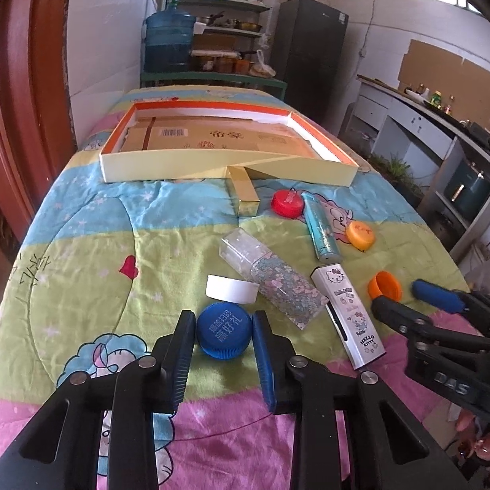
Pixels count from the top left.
Nudge the white cap at (220,288) a little rightward in the picture: are the orange cap at (384,284) and the white cap at (220,288) then further apart or closer together?
1. further apart
2. closer together
2
To get the orange cap at (384,284) out of the picture by the shortest sideways route, do I slide it left or right?
1. right
2. left
1
